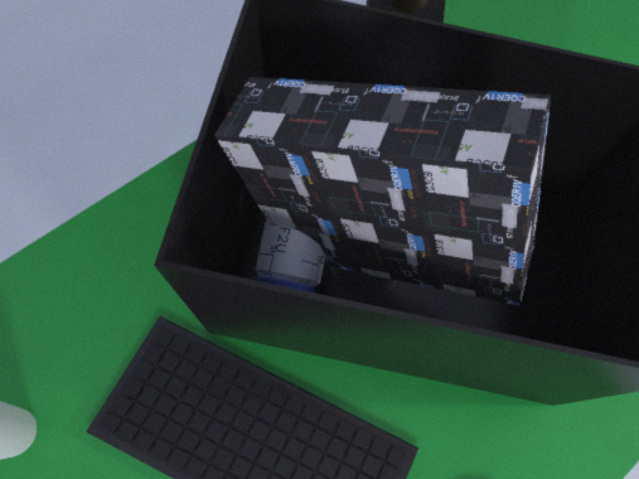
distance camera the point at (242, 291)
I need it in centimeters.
37.4
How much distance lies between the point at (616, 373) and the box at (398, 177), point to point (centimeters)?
21.8
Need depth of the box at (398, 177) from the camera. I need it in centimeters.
33.8
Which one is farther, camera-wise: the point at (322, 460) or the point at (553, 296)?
point at (553, 296)
